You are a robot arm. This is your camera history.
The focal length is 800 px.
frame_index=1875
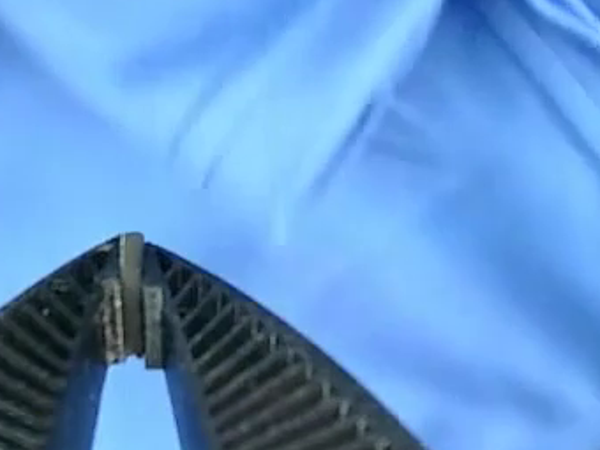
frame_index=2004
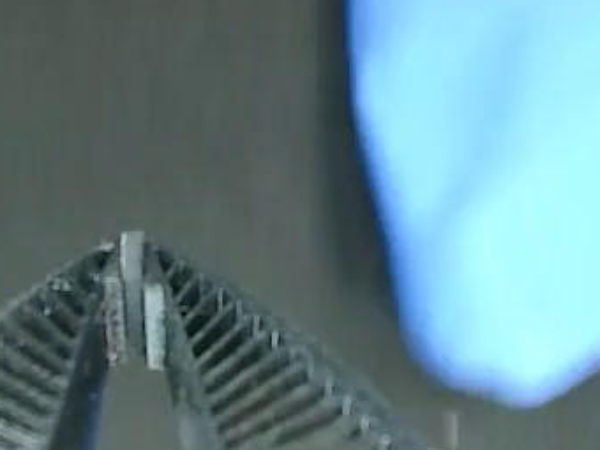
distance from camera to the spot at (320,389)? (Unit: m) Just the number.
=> 0.098
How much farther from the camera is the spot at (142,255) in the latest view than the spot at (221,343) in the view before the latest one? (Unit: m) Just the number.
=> 0.021
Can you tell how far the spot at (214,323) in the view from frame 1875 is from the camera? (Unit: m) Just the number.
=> 0.109
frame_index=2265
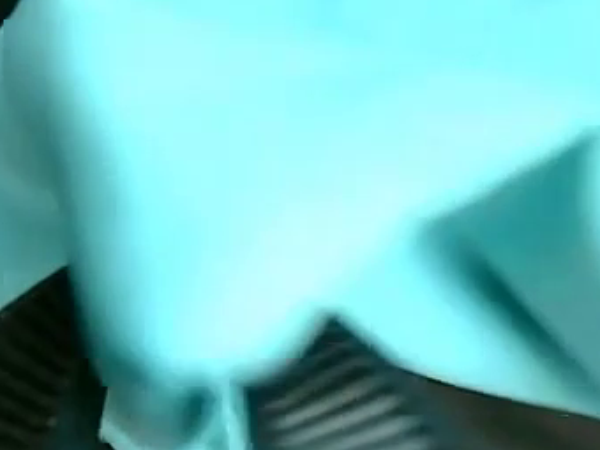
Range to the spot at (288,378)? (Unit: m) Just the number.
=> 0.100
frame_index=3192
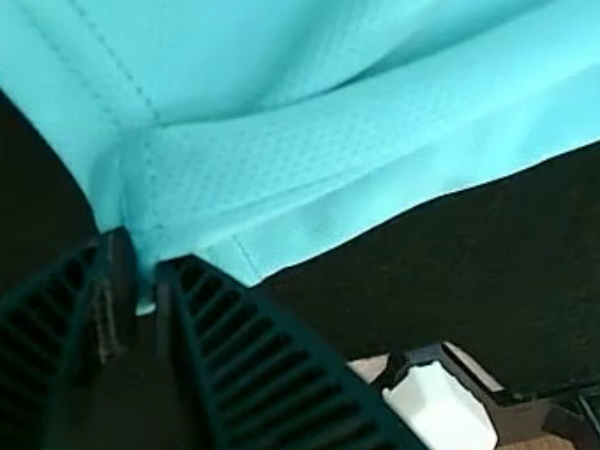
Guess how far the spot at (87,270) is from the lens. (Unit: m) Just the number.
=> 0.119
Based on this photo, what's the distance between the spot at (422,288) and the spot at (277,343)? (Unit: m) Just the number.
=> 0.130
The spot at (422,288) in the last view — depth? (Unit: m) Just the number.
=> 0.230
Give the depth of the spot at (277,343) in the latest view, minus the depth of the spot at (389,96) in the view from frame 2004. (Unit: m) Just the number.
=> -0.117
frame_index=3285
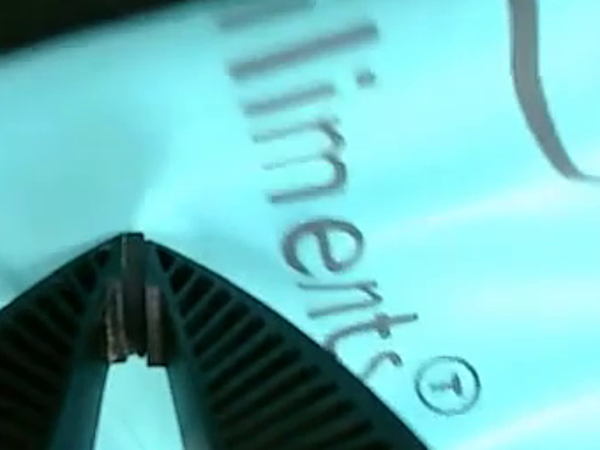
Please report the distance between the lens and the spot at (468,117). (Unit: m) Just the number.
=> 0.137
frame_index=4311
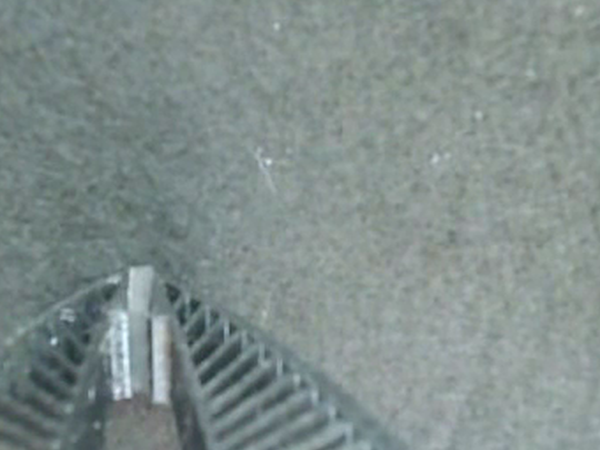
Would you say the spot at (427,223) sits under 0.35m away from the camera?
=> yes
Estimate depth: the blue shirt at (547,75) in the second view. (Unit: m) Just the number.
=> 0.224
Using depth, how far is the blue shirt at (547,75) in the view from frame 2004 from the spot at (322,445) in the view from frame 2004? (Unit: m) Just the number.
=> 0.163
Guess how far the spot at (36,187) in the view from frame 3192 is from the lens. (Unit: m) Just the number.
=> 0.174
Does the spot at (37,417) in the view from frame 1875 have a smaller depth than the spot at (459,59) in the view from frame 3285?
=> yes
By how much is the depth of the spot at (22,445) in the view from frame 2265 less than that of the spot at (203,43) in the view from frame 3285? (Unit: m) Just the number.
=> 0.042
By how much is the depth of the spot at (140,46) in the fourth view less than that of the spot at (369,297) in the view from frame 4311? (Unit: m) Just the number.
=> 0.028
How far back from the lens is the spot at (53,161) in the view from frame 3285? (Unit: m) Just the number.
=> 0.130
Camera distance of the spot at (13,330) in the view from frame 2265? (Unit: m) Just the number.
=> 0.102
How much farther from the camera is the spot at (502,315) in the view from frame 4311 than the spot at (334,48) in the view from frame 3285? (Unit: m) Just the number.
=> 0.038
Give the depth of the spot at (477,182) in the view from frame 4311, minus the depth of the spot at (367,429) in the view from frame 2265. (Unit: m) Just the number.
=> 0.066
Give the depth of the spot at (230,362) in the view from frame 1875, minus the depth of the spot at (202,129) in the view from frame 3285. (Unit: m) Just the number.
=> -0.027
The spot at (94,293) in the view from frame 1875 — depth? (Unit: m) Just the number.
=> 0.115
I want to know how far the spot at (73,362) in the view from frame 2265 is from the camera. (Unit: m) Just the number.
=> 0.100
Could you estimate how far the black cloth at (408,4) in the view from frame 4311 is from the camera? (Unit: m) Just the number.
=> 0.147
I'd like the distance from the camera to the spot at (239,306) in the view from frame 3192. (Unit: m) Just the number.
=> 0.110
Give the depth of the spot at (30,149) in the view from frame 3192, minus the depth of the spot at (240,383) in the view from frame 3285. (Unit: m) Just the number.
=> 0.065
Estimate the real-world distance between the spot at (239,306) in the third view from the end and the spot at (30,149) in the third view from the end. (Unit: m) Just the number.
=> 0.078
